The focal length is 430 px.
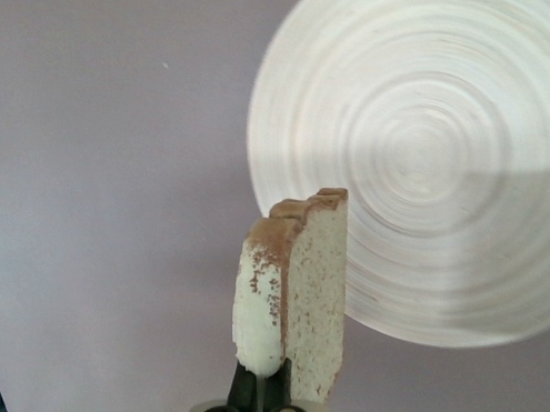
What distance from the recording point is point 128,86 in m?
0.55

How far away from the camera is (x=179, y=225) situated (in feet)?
1.83

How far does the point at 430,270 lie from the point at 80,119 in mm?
521

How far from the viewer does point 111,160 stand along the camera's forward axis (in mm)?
609

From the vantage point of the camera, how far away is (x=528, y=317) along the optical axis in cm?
33.1

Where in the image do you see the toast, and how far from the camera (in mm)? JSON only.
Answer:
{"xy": [307, 297], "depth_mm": 173}

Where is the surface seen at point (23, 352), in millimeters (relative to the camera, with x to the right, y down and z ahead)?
(-576, 338, 990)

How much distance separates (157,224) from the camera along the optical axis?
0.58m

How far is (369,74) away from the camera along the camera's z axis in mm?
347

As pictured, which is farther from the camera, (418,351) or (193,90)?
(193,90)

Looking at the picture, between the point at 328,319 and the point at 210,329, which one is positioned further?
the point at 210,329

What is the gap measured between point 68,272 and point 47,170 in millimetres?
180

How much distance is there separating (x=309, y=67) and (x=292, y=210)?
0.744ft

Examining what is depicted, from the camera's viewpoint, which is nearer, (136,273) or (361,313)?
(361,313)

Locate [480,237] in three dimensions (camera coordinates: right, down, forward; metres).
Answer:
(0.166, 0.025, 0.338)

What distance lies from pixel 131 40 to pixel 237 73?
0.17 meters

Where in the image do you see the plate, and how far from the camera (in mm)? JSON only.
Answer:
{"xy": [469, 144], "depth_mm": 321}

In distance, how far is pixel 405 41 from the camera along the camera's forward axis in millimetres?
323

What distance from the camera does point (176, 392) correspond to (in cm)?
65.5
